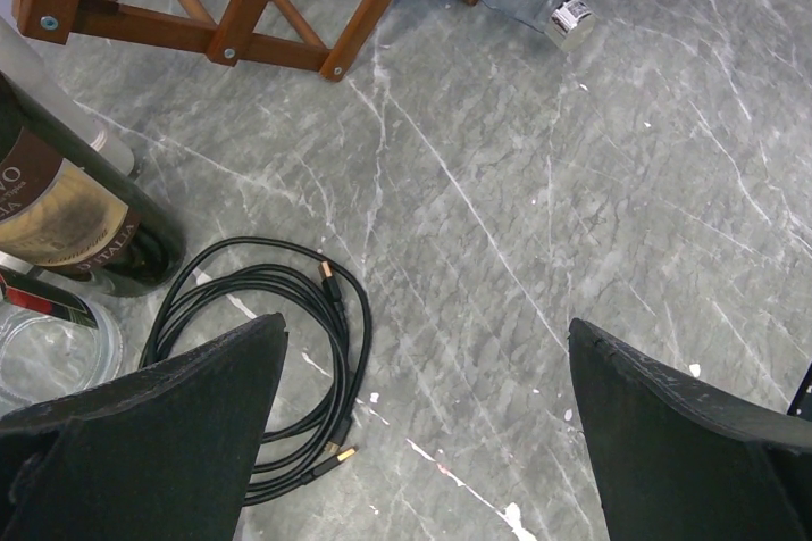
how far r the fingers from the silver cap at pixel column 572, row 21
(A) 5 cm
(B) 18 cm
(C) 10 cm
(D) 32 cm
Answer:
(D)
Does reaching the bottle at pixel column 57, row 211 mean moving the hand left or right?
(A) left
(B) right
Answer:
(A)
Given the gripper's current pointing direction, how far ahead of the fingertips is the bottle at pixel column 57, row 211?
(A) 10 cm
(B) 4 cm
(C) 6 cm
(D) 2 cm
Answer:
(A)
